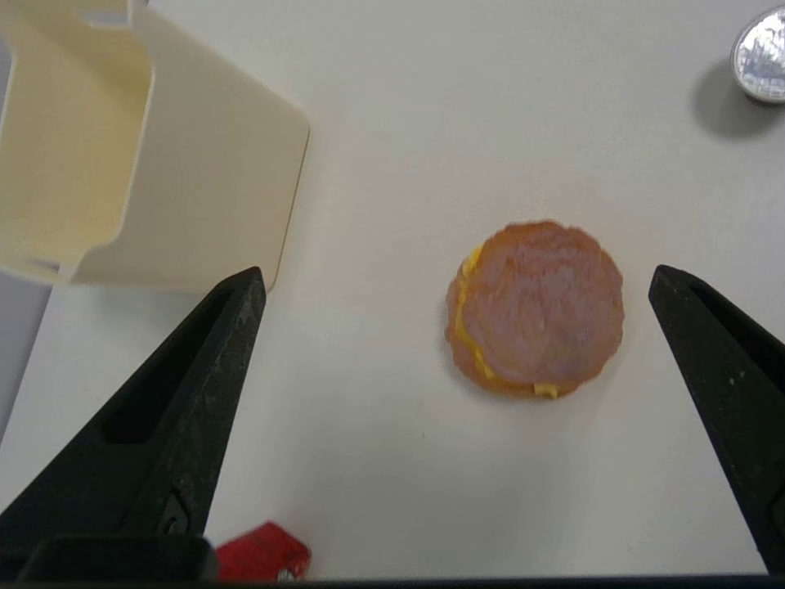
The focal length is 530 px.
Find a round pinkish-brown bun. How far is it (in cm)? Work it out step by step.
Pixel: (537, 308)
Opposite edges: (446, 309), (623, 309)
Size in the image = 623 - 446 = 177 px
Real size ~ 7.2 cm
Depth = focal length * real size / size in the image = 530 * 7.2 / 177 = 21.6 cm
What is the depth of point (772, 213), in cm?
21.4
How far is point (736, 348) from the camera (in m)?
0.092
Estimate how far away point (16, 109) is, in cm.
24.4
